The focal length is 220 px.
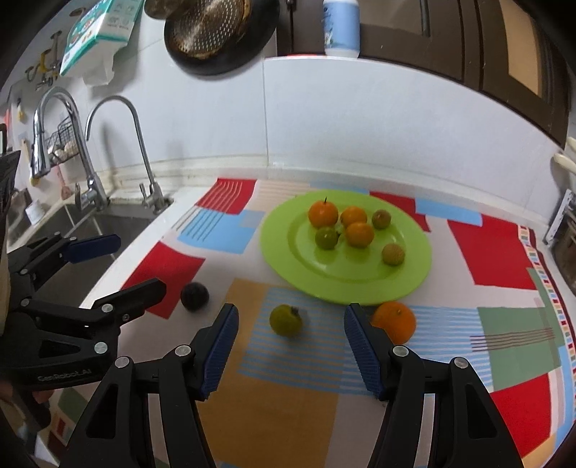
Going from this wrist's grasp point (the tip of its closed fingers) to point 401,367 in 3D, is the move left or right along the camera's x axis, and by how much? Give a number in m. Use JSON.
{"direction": "right", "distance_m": 0.039}

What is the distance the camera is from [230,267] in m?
0.254

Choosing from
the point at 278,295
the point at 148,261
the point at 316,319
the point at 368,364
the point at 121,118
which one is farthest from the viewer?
the point at 121,118

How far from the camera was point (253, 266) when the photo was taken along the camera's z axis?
0.255 metres

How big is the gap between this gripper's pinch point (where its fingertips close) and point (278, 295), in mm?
96

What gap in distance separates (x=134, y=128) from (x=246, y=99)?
0.316m

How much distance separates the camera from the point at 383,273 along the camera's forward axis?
233 millimetres

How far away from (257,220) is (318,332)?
0.194 metres

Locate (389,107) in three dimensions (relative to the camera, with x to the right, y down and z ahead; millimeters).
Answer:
(155, -222, 275)

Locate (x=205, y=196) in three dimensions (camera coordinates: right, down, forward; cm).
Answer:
(-15.3, -9.2, 36.9)

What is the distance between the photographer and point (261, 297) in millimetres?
221

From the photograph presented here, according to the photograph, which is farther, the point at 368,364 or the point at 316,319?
the point at 316,319

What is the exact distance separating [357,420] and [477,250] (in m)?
0.313

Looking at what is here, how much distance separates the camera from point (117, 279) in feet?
0.771

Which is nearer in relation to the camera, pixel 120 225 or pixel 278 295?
pixel 278 295

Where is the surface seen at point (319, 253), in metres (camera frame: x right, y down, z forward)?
(0.034, 0.007, 0.262)

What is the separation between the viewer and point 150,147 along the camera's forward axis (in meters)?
0.412

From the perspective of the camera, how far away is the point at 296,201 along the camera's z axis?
0.329 metres

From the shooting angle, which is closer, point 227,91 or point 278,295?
point 278,295

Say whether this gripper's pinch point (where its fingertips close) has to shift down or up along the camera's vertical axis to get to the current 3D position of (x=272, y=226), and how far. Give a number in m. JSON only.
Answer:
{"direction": "up", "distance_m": 0.064}

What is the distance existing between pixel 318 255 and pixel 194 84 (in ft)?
1.258

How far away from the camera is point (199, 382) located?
62 millimetres

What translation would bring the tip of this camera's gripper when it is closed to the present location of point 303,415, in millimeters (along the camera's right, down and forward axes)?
(8, 90, 3)

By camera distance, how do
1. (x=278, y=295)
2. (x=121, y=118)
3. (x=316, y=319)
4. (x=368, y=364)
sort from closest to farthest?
(x=368, y=364), (x=316, y=319), (x=278, y=295), (x=121, y=118)

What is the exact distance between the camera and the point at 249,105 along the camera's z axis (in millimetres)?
323

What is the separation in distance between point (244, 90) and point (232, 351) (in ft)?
1.262

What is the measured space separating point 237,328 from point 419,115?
381mm
